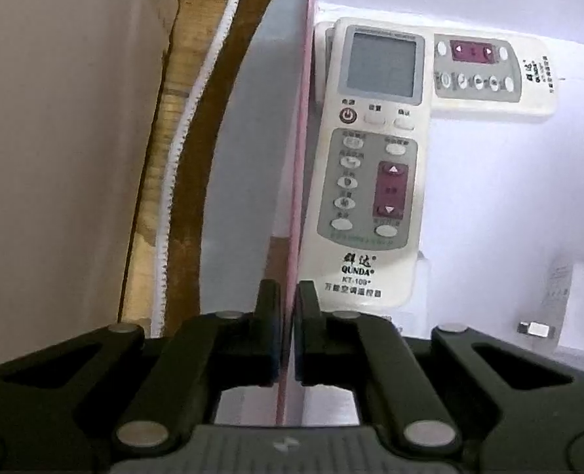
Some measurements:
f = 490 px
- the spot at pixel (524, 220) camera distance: 24.7 centimeters
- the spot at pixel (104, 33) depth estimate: 18.3 centimeters
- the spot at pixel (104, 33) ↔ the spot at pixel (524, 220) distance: 22.8 centimeters
